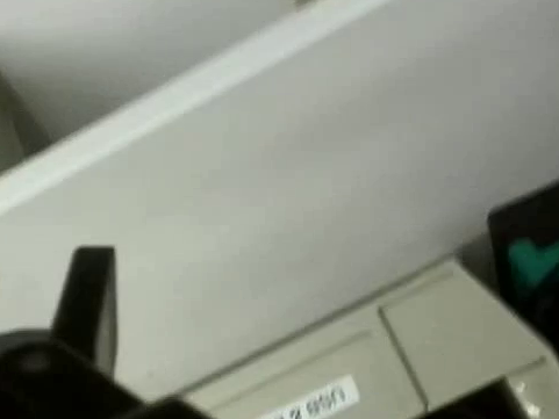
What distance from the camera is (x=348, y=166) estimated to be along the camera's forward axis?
1.164 feet

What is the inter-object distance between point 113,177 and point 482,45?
0.483 ft

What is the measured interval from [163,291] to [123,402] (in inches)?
10.90

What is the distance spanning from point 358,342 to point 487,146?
0.329ft

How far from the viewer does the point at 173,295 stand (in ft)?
1.251

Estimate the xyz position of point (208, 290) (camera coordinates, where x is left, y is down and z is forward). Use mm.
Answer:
(33, 37, 386)

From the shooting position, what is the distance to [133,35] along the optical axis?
0.687m

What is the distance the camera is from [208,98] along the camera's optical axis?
31.1 cm

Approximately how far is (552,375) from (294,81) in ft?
0.493

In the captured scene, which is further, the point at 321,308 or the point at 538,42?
the point at 321,308

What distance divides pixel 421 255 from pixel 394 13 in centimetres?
13.9

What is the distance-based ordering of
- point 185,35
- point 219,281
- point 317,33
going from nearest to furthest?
point 317,33
point 219,281
point 185,35

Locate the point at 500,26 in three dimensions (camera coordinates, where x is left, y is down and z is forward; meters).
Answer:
(-0.080, -0.067, 0.325)

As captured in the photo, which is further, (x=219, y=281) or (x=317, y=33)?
(x=219, y=281)

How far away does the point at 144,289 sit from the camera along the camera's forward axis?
0.374 m

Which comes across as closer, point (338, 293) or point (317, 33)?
point (317, 33)

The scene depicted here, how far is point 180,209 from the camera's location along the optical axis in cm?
34.6

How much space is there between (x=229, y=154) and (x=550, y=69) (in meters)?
0.130

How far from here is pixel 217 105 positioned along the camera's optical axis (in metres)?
0.314

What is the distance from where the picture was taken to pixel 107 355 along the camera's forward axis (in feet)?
0.445

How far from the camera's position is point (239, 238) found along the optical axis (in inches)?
14.48

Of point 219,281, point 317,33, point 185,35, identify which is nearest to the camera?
point 317,33

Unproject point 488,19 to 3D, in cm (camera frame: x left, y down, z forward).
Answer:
(-7.5, -6.9, 32.2)
